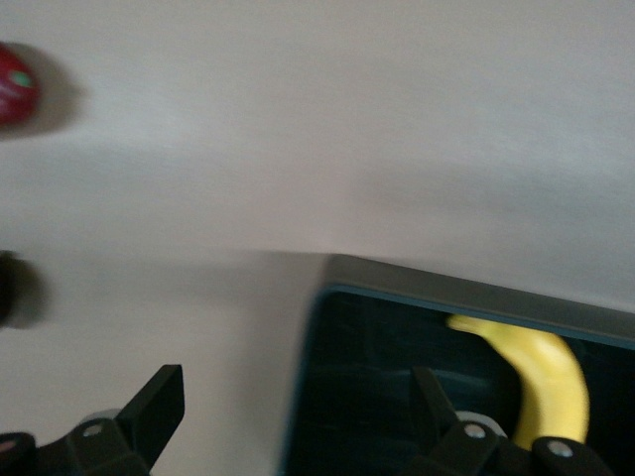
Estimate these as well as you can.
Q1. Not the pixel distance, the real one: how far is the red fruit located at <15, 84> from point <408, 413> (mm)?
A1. The estimated distance from point <408, 413> to the red fruit located at <15, 84> is 369 mm.

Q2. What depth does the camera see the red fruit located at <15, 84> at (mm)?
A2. The red fruit located at <15, 84> lies at roughly 238 mm from the camera.

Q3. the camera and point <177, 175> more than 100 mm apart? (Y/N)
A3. Y.

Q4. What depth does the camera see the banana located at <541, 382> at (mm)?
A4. The distance from the camera to the banana located at <541, 382> is 278 mm.

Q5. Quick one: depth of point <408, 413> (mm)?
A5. Point <408, 413> has a depth from the camera of 324 mm.

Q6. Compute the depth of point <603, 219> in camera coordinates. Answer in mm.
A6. Point <603, 219> sits 285 mm from the camera.

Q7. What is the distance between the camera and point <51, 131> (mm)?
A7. Point <51, 131> lies at roughly 280 mm from the camera.

